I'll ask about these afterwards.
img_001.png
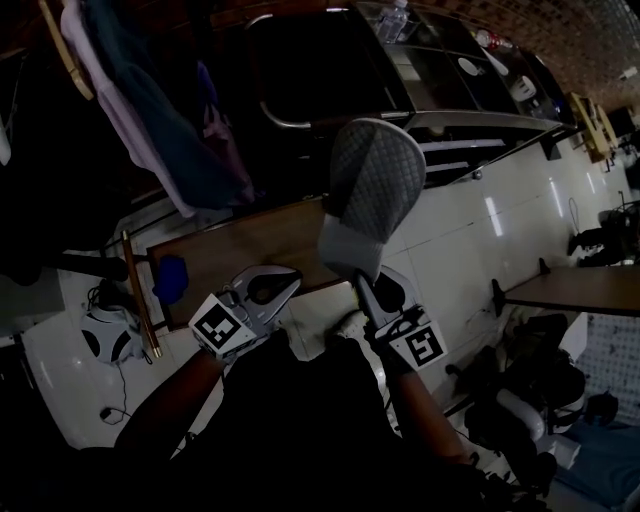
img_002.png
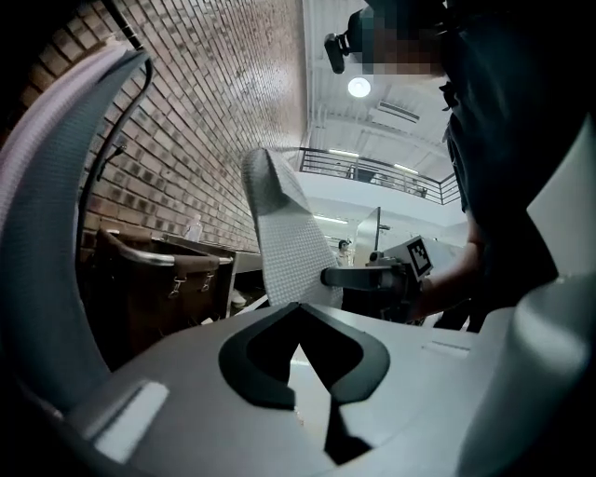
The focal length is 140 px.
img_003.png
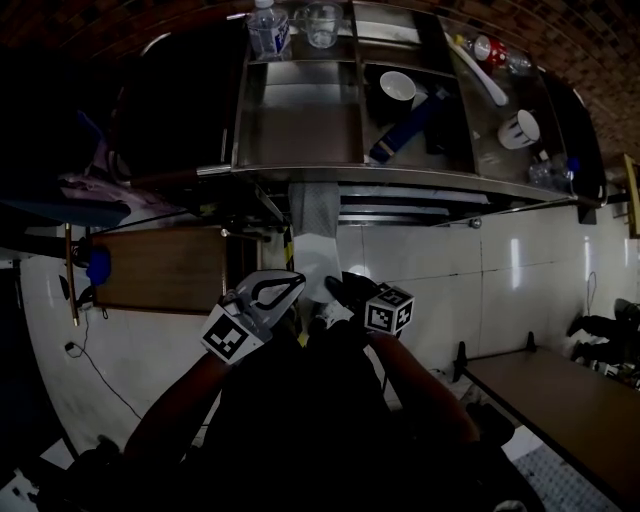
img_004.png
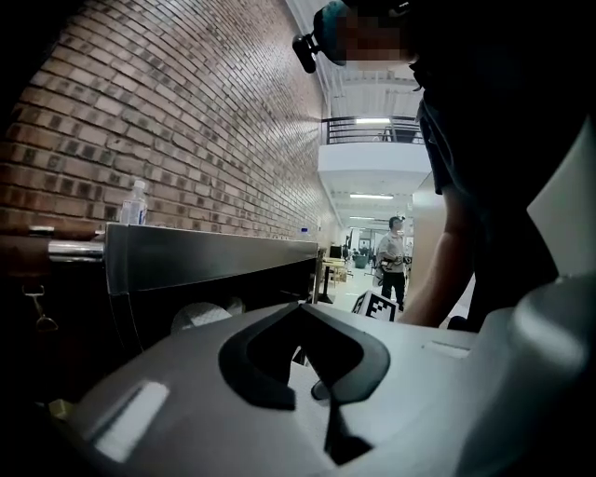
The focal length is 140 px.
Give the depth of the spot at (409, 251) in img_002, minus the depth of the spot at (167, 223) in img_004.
-0.28 metres.
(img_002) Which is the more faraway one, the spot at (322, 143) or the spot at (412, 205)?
The spot at (322, 143).
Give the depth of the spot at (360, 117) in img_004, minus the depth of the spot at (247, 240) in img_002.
0.88 metres.
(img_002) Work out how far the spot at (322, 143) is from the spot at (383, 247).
4.12 metres.
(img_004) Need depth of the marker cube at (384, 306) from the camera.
0.20 metres.
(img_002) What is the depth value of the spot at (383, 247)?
2.23 metres.
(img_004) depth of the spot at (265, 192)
1.13 metres.
